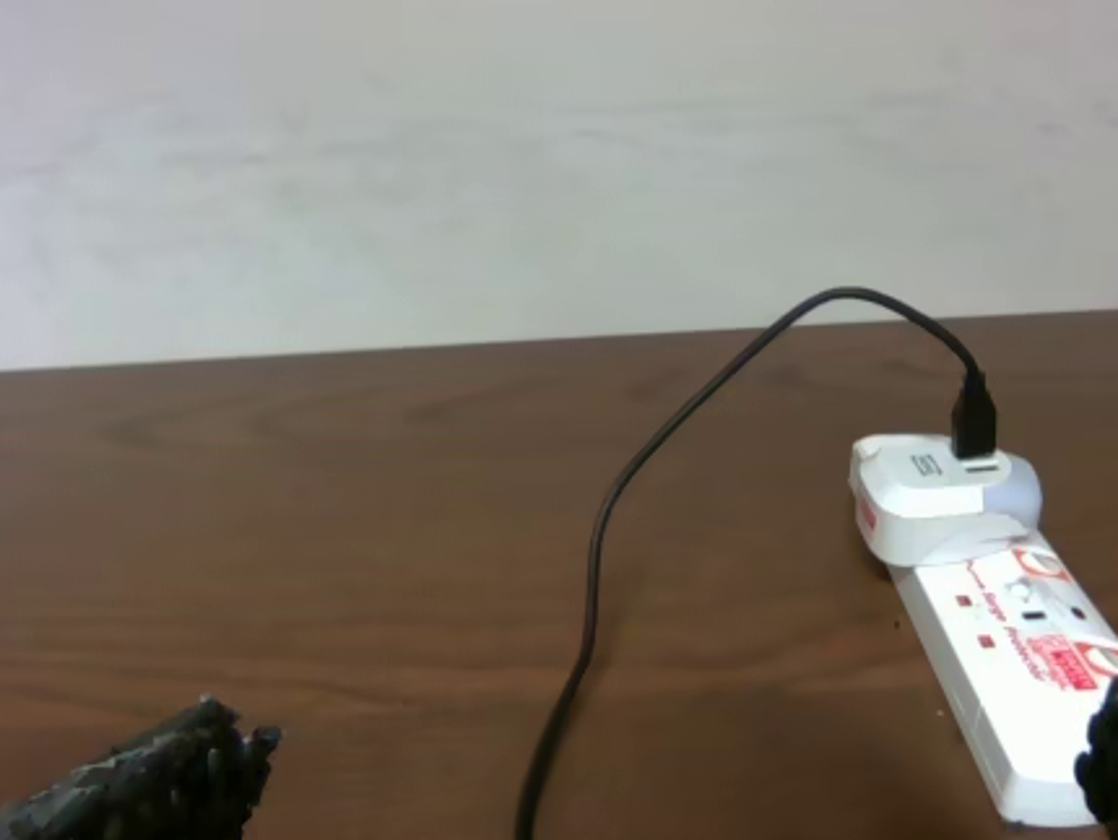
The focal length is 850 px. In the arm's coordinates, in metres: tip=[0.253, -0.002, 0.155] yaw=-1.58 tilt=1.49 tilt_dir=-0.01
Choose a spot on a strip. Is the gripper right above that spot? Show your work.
Strip: at (1017, 638)
Where the gripper would land: below the picture
Offset right in the picture: about 0.125 m
Offset up in the picture: about 0.165 m
Picture right, in the arm's axes = (cos(yaw), sin(yaw)) = (cos(-1.58), sin(-1.58)) = (-0.009, -1.000)
Picture up, in the arm's axes = (-sin(yaw), cos(yaw)) = (1.000, -0.009)
Move = offset right * picture right + offset up * picture up = 0.125 * (-0.009, -1.000) + 0.165 * (1.000, -0.009) = (0.164, -0.126) m
New position = tip + move = (0.253, -0.002) + (0.164, -0.126) = (0.417, -0.128) m
Distance to move = sqrt(0.164^2 + (-0.126)^2) = 0.207 m
Lined up (within 0.02 m)? 0.207 >= 0.02, so no
